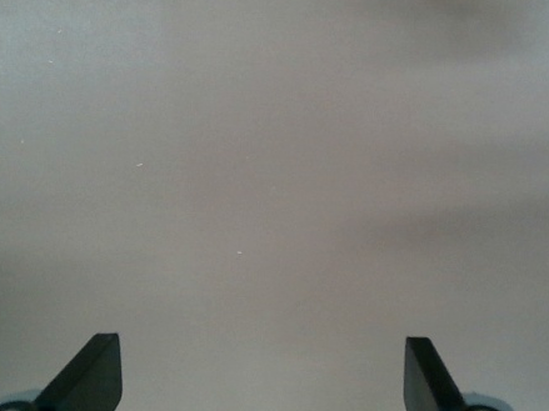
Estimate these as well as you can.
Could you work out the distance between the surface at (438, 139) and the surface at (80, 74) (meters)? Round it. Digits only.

0.40

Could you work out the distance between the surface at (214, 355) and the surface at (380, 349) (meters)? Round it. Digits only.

0.21

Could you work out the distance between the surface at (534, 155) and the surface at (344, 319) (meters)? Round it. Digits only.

0.30

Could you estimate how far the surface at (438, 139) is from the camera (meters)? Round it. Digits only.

0.54

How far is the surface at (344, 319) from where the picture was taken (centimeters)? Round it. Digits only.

60

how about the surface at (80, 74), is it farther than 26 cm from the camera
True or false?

true

